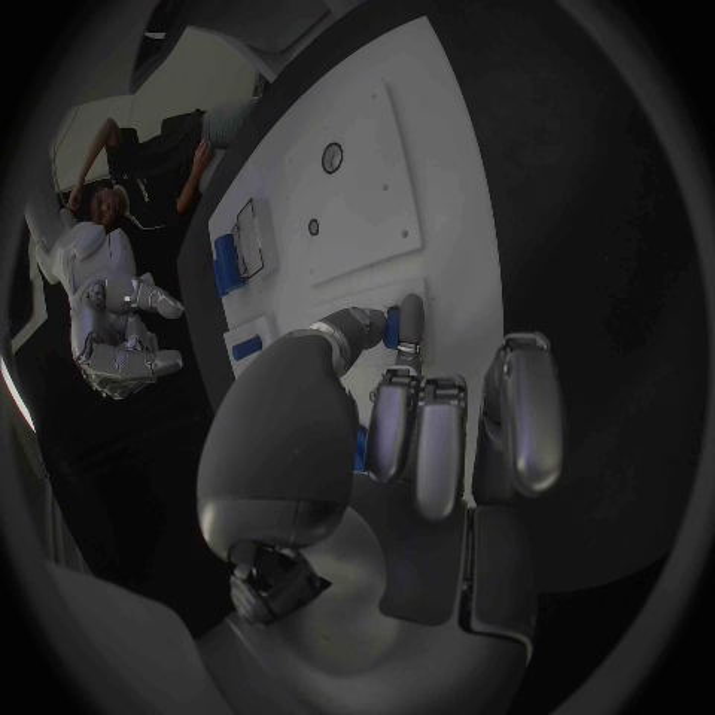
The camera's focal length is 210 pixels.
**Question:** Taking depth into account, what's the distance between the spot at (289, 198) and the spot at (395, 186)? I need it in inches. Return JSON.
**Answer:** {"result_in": 4.3}

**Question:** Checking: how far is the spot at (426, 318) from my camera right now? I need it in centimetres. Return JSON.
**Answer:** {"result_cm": 13.8}

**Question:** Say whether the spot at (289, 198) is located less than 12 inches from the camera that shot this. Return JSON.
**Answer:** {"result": true}

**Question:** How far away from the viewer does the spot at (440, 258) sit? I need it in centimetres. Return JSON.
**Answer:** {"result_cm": 12.8}

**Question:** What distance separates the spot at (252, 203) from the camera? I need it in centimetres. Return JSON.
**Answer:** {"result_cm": 17.8}

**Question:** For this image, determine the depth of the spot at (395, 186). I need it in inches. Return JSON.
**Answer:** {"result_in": 4.8}

